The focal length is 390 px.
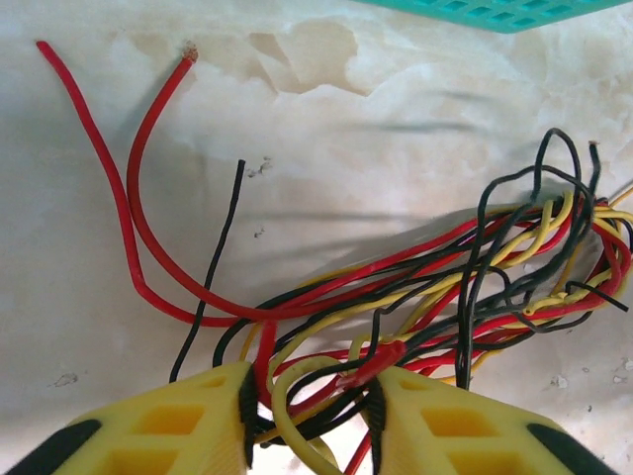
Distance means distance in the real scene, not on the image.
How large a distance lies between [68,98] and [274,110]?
61 millimetres

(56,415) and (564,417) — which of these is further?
(564,417)

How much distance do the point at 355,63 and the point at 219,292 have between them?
0.312ft

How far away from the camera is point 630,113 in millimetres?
195

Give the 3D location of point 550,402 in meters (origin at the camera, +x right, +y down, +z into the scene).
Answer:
(0.108, 0.072, 0.172)

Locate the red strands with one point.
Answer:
[130, 198]

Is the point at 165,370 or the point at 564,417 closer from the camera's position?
the point at 165,370

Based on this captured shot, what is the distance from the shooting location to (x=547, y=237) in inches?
6.36

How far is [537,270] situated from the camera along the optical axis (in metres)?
0.169

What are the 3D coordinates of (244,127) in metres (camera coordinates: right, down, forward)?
(-0.021, -0.037, 0.128)

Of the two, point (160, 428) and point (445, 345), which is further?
point (445, 345)

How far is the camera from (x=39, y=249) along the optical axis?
107 mm

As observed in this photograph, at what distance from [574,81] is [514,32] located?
0.157 feet

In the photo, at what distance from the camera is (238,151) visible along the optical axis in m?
0.127

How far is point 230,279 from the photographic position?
0.125m

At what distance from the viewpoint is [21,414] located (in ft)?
0.345

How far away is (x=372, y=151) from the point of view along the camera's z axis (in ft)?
0.472
